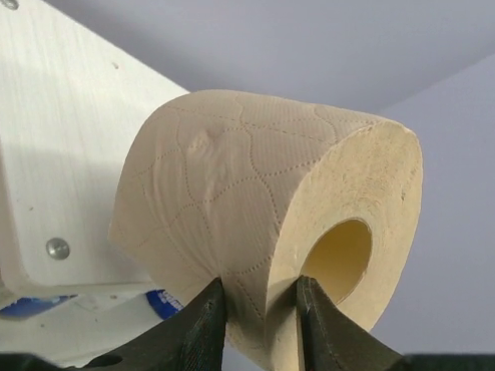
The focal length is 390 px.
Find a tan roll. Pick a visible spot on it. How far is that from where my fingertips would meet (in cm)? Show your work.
Where the fingertips would meet: at (262, 285), depth ≈ 14.9 cm
Tan roll: at (252, 191), depth ≈ 12.5 cm
Ahead = object depth - fingertip depth = 12.5 - 14.9 = -2.4 cm
Right of the fingertips ≈ -0.2 cm
Down from the fingertips ≈ -3.3 cm
Total distance = sqrt(ahead^2 + right^2 + down^2) = sqrt((-2.4)^2 + (-0.2)^2 + (-3.3)^2) = 4.1 cm
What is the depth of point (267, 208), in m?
0.121
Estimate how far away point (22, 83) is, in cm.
21.8
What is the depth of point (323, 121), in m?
0.132
